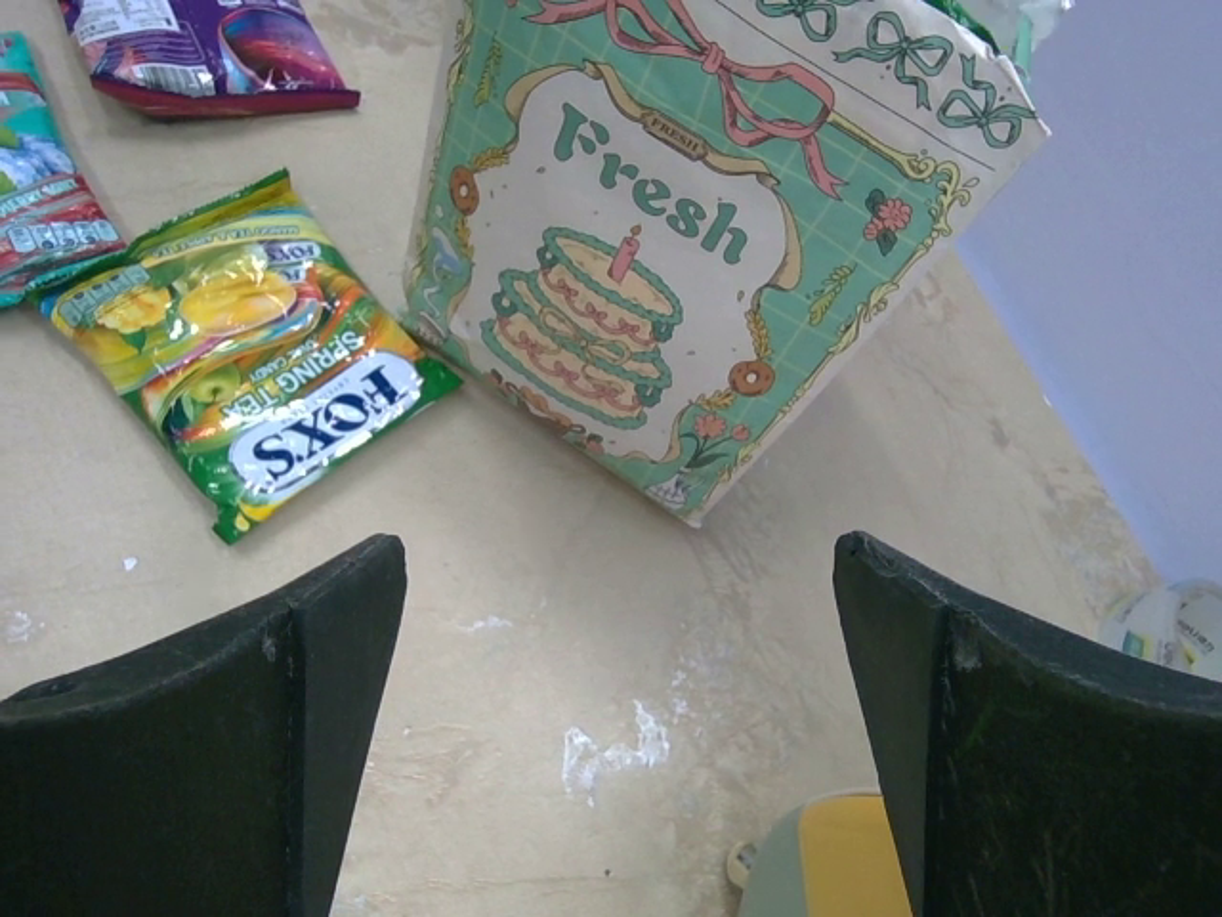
Find the distance between the mint paper bag and the camera. (in millimeters) Just the number.
282

How wide is the yellow-green fruit candy packet, so I know how far to open the claw? (in millimeters) Just the number.
125

What distance separates the yellow-green fruit candy packet from the camera? (in millimeters) Just the number.
358

